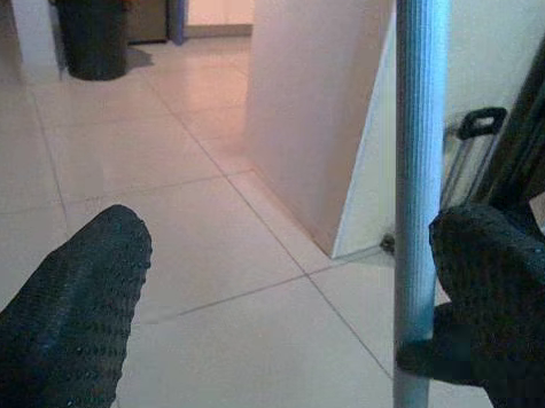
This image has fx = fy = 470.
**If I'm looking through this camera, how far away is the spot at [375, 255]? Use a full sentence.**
The range from the camera to the spot at [375, 255] is 48.7 in.

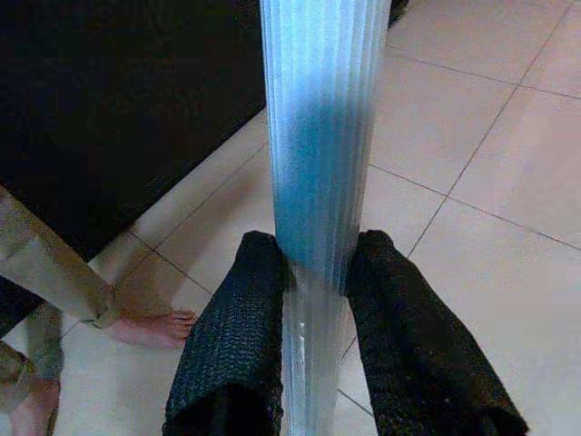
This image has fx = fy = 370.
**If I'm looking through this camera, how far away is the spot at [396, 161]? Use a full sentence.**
The range from the camera to the spot at [396, 161] is 37.3 in.

